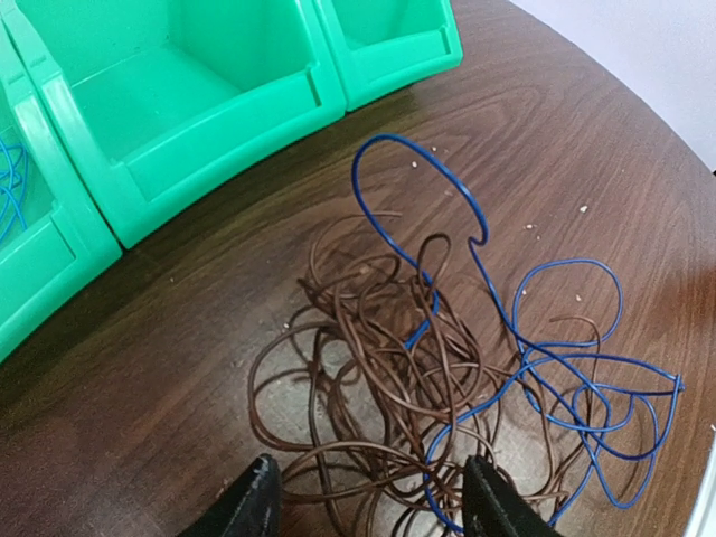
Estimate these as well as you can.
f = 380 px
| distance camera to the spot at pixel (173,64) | 201 mm |
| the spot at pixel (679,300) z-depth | 213 mm |
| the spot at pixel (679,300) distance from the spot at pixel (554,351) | 148 mm |
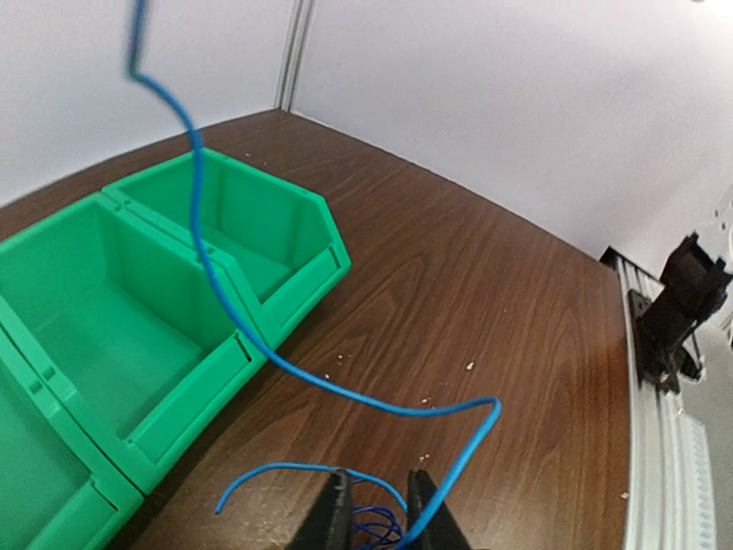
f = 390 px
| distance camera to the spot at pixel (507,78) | 543 mm |
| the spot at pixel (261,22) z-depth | 563 mm |
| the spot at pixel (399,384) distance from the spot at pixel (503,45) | 550 mm |
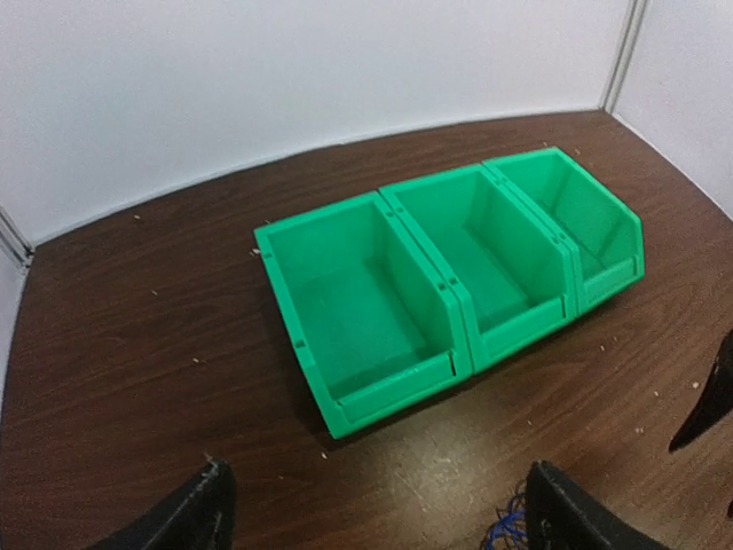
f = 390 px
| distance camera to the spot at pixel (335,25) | 436 mm |
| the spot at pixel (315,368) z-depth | 251 mm |
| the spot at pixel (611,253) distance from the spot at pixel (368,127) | 403 mm |
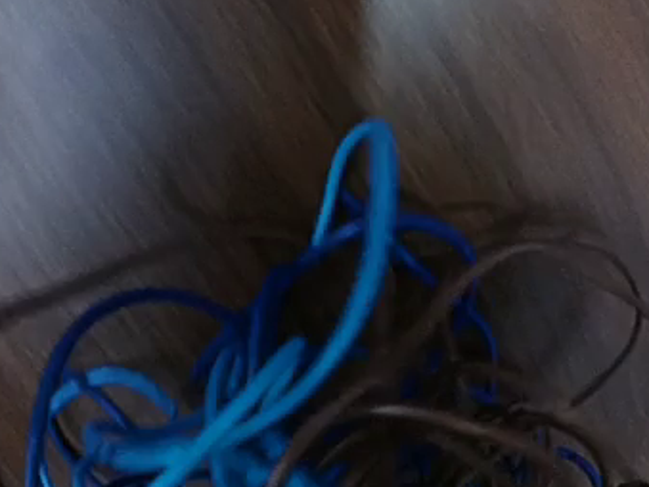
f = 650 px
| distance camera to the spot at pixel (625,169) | 108 mm |
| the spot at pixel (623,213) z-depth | 112 mm |
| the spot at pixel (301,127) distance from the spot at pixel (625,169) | 58 mm |
